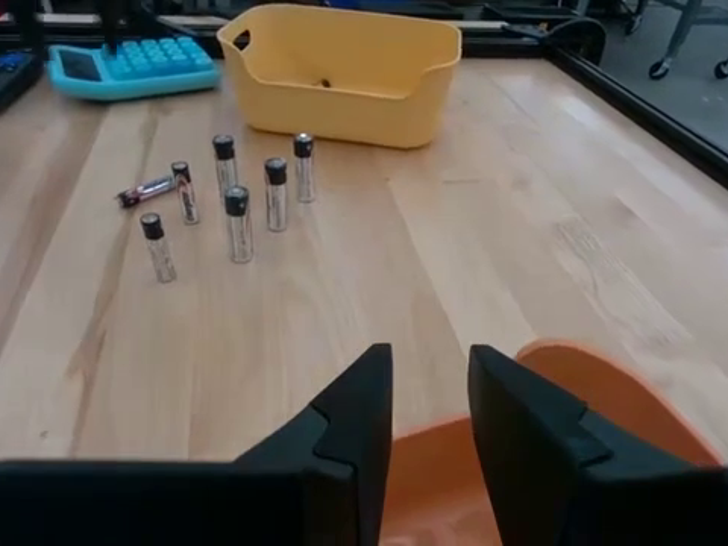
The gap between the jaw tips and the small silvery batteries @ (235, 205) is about 8.0 inches.
